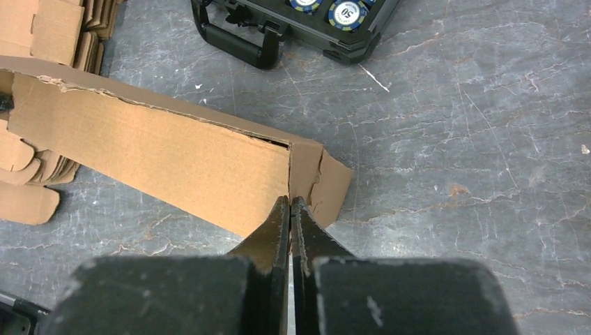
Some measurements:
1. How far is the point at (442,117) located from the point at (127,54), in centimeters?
45.5 cm
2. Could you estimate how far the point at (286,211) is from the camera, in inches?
4.8 in
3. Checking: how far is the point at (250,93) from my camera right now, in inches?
15.6 in
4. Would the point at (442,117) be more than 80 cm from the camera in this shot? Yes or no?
No
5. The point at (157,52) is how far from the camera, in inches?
17.5 in
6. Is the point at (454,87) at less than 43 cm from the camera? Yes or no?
Yes
